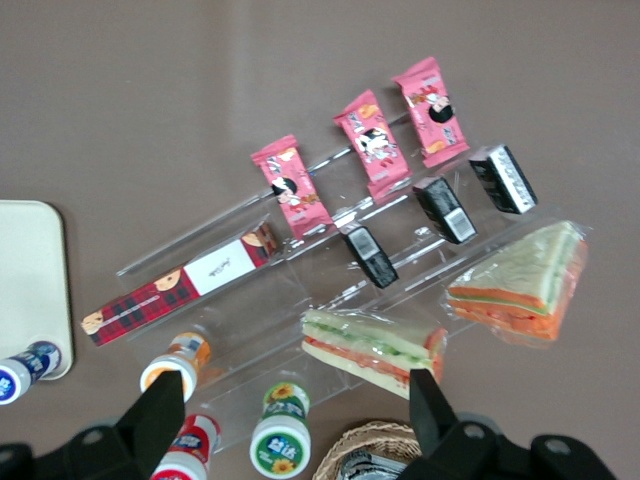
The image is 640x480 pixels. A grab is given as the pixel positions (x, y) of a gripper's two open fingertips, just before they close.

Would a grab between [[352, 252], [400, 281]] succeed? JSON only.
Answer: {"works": false, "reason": "finger_hits_object"}

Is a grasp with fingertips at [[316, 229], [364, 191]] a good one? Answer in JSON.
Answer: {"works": false, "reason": "misses"}

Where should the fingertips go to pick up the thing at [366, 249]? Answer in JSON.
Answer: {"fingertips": [[348, 264], [386, 239]]}

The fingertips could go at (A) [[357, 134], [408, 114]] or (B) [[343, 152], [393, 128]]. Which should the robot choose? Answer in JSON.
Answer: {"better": "B", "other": "finger_hits_object"}

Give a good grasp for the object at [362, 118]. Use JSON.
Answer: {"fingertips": [[348, 158], [395, 133]]}

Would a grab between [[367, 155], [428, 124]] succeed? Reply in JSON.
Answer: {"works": false, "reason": "finger_hits_object"}

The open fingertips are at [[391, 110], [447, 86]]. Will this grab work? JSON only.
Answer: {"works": true}

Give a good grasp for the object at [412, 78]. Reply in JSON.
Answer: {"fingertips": [[398, 127], [452, 103]]}

